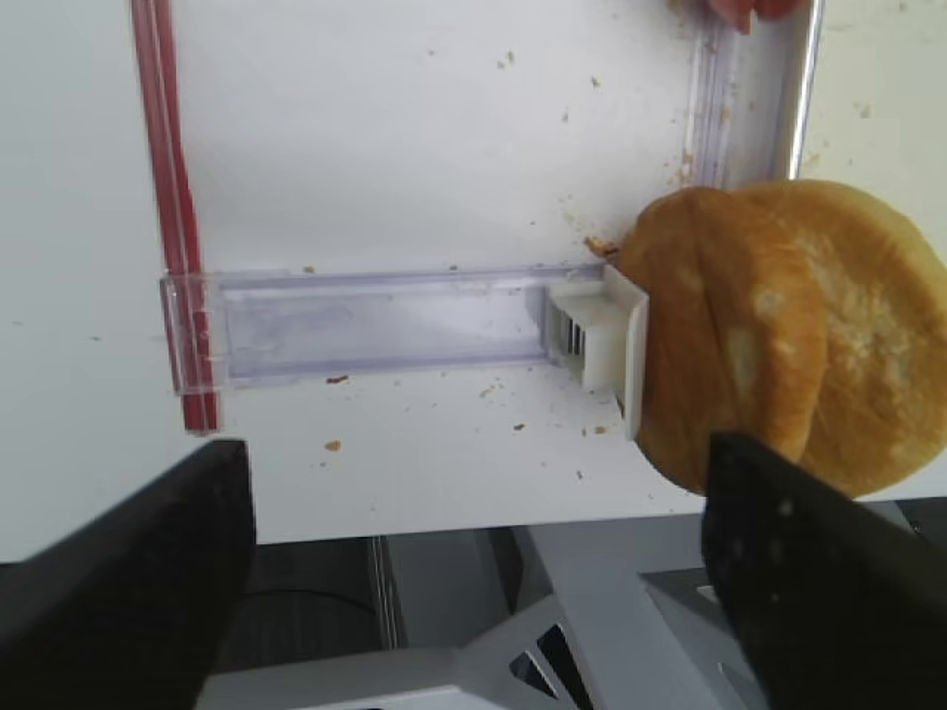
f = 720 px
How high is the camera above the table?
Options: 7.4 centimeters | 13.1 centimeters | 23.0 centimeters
23.0 centimeters
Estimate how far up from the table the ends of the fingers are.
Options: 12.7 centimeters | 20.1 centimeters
12.7 centimeters
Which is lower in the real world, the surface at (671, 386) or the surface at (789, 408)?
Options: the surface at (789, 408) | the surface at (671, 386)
the surface at (671, 386)
